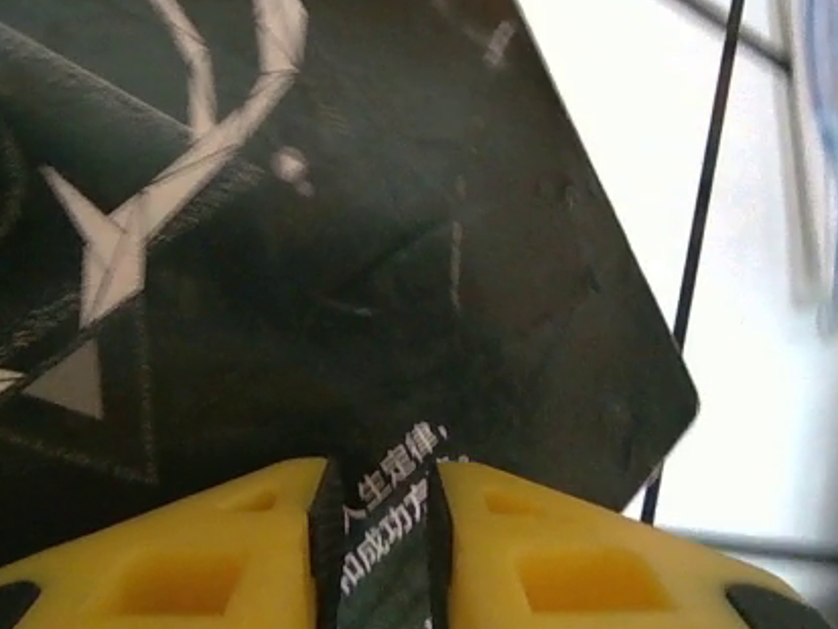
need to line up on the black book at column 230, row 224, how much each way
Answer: left by 1.6 centimetres, up by 3.2 centimetres
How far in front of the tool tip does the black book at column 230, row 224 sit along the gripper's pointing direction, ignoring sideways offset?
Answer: around 0.8 centimetres
